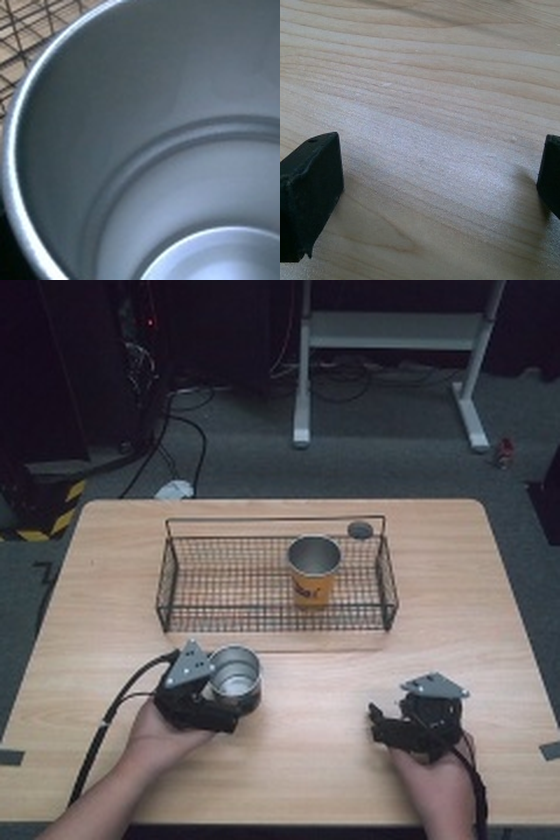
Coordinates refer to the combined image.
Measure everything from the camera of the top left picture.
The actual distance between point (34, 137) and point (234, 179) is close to 2.6 in.
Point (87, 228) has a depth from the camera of 3.6 in.
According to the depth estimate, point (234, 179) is 4.8 in from the camera.
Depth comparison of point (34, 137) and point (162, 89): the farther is point (162, 89).
